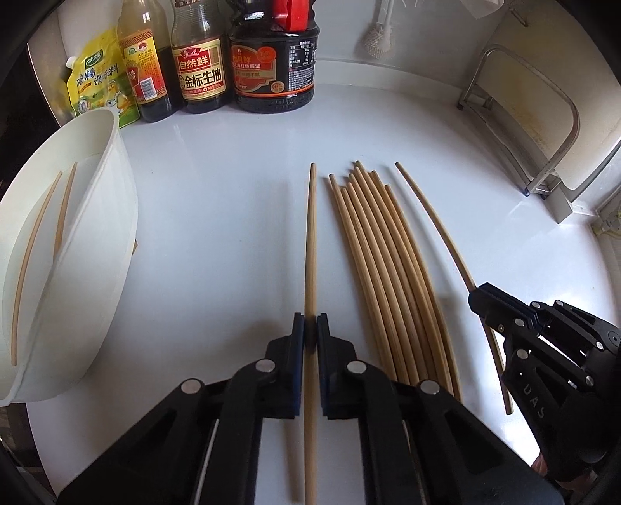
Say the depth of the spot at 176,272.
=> 5.9 in
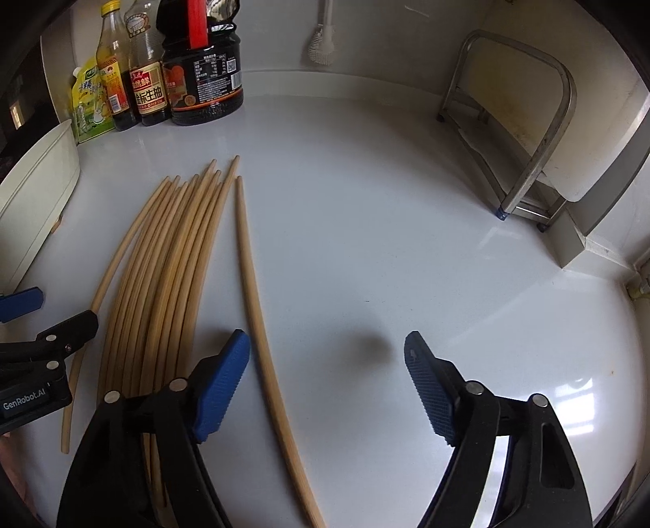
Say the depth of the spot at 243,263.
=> 5.6 in
